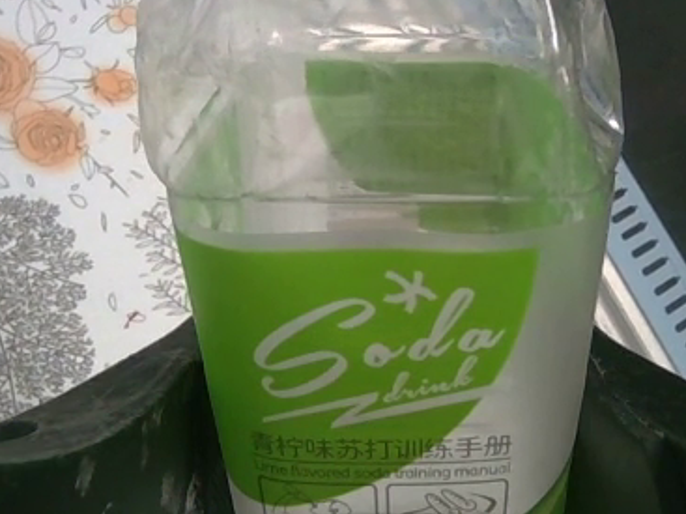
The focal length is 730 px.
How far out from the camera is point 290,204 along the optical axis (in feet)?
0.246

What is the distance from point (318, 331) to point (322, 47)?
30 mm

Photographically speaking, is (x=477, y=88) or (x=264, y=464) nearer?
(x=477, y=88)

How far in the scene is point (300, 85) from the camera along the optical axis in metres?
0.073

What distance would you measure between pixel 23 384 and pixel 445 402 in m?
0.276

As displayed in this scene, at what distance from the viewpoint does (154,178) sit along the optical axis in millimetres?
346

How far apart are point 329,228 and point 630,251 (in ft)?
1.149

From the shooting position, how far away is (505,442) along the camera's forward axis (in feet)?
0.290

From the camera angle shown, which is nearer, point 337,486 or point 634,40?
point 337,486

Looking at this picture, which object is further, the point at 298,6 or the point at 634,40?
the point at 634,40

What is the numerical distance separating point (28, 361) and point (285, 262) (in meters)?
0.276

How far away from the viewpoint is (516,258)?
0.246ft

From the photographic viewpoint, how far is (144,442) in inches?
3.25

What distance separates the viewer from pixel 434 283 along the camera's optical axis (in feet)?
0.250

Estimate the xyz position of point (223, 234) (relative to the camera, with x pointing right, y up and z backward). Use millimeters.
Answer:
(-12, 2, -78)

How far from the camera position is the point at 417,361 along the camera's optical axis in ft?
0.267

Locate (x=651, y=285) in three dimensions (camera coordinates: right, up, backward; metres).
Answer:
(0.166, -0.015, -0.386)

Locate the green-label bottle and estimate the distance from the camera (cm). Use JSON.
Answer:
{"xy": [391, 316], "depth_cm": 7.9}
